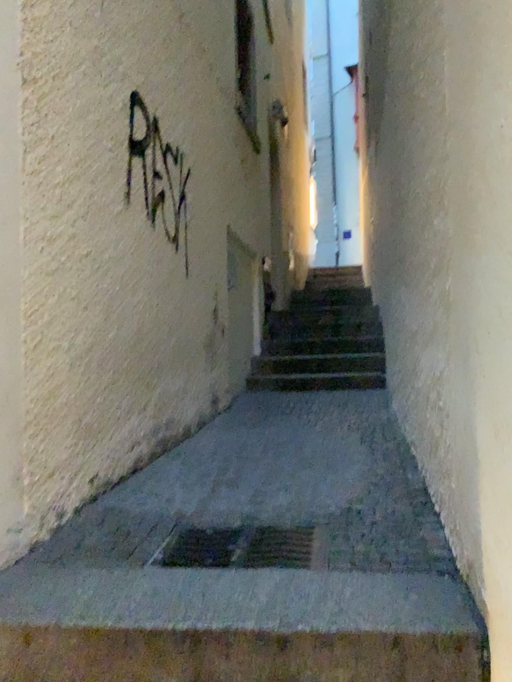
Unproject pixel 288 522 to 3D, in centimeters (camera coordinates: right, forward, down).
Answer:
(12, 222, 65)

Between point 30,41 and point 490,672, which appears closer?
point 490,672

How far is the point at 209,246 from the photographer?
15.1 ft

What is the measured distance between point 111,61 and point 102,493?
186cm

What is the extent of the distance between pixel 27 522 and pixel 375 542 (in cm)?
109

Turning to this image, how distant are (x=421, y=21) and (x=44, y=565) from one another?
86.2 inches

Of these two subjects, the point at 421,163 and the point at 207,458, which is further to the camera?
the point at 207,458

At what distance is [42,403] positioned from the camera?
2060mm

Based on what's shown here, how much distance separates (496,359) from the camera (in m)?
1.11

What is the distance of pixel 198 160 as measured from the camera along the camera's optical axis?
434cm

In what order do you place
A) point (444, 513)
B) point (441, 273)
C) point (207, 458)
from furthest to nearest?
point (207, 458)
point (444, 513)
point (441, 273)

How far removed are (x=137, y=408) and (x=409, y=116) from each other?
183 centimetres

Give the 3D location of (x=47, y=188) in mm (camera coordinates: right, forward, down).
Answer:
(-720, 2126, -526)

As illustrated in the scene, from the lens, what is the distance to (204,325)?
174 inches

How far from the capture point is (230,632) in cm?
142

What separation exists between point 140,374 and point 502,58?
7.78ft

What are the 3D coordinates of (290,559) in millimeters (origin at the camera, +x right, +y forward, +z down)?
(108, 1898, 672)

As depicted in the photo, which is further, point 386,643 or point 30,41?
point 30,41

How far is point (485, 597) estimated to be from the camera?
50.1 inches

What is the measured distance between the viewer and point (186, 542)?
205 centimetres

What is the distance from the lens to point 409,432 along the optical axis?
325cm

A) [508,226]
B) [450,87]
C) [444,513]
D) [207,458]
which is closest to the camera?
[508,226]

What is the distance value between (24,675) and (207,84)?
14.2 feet
